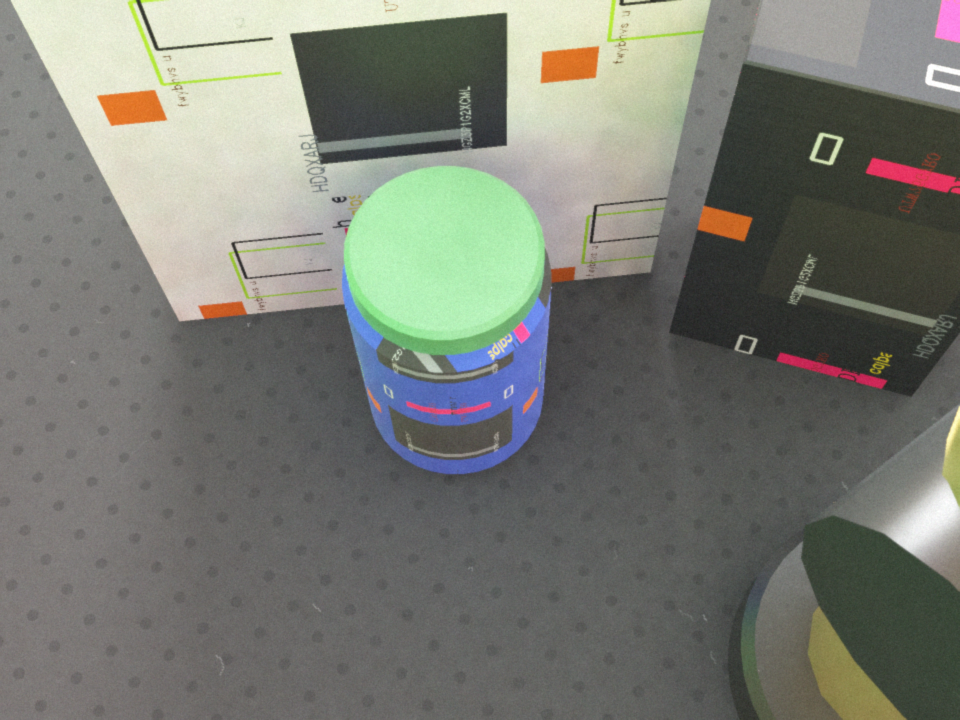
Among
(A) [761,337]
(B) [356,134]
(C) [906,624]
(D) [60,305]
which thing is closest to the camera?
(C) [906,624]

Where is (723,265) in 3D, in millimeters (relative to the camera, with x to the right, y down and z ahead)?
(90, -35, 448)

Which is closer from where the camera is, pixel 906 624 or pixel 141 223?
pixel 906 624

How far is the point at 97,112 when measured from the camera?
384mm

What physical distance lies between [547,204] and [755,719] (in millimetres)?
199

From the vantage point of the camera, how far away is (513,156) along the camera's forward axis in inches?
16.97

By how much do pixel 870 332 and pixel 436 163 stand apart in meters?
0.175

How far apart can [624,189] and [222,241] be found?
0.153 metres

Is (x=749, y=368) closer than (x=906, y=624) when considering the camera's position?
No

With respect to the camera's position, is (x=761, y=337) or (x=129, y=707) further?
(x=761, y=337)

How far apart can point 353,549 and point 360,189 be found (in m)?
0.138

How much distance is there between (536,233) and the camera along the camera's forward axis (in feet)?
1.275

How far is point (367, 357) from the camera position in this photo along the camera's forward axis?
41.0 cm

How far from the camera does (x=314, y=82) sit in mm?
383

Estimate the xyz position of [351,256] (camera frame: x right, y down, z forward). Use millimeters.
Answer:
(-41, -33, 386)

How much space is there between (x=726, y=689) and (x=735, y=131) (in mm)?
203

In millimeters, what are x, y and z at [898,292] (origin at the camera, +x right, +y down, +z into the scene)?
(147, -24, 429)

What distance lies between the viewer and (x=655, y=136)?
0.429 m

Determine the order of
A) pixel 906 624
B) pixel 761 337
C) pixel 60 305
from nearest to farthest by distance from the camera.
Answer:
pixel 906 624 → pixel 761 337 → pixel 60 305

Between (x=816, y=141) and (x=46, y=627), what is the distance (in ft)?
1.070

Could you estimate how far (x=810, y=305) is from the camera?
17.89 inches

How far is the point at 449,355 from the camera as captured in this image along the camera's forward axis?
0.388m

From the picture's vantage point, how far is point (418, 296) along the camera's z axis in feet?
1.246
